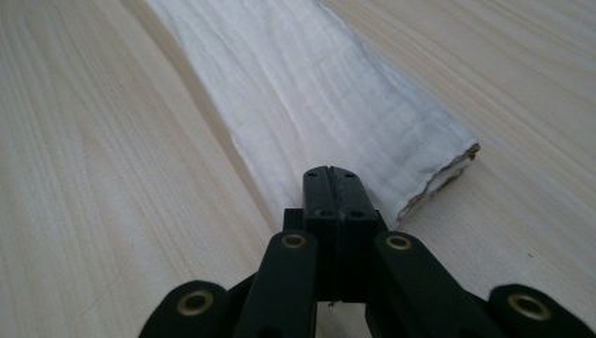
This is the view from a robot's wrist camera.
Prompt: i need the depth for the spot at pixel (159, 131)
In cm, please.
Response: 14.1 cm.

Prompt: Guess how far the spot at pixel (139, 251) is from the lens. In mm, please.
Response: 120 mm.

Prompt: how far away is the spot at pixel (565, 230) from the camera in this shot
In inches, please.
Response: 4.3 in.

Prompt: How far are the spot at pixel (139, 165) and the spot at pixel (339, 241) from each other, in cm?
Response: 10.3 cm.

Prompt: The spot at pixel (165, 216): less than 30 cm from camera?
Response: Yes.

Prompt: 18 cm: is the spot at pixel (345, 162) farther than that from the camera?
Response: No.

